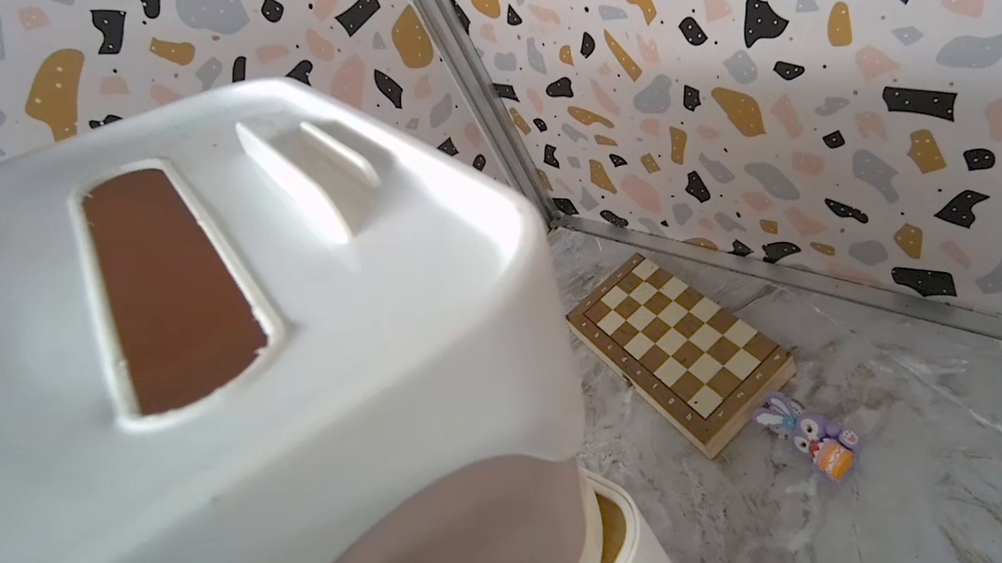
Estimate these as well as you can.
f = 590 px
To fit around the wooden chessboard, the fingers should spread twelve centimetres.
